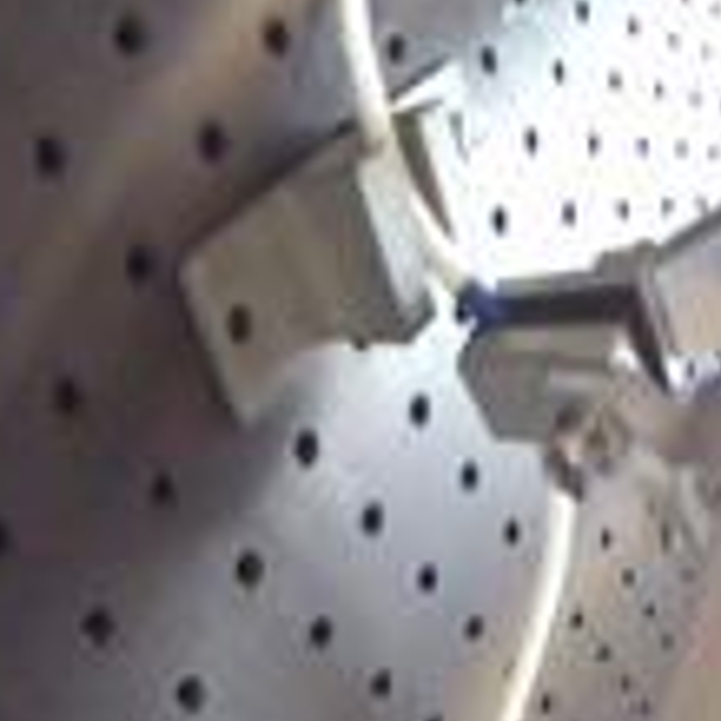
Judge whether the point at (254,558) lies more than 9 inches away from the camera.
Options: Yes | No
No
Judge whether the point at (413,406) lies more than 5 inches away from the camera.
Options: Yes | No
Yes
Judge whether the point at (16,525) lies more than 2.4 inches away from the camera.
Options: Yes | No
Yes
Judge whether the point at (565,572) lies more than 5 inches away from the camera.
Options: Yes | No
Yes
Judge whether the point at (585,3) lies more than 20 inches away from the camera.
Options: No | Yes
No
Judge whether the point at (221,380) lies more than 2.9 inches away from the camera.
Options: No | Yes
Yes
what depth is the point at (201,168) at
Options: 6 inches | 9 inches
6 inches
